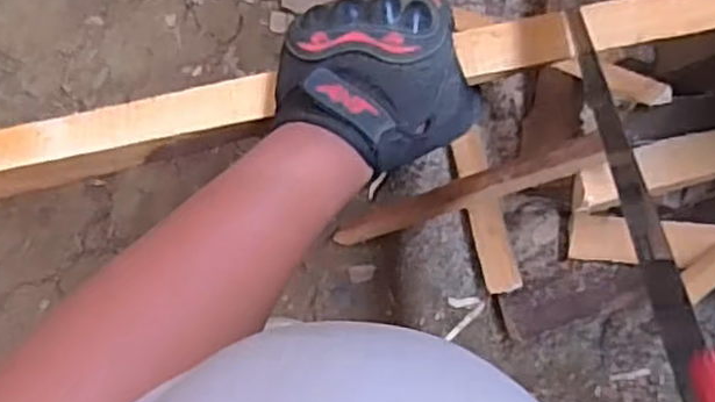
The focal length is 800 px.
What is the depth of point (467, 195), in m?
0.584
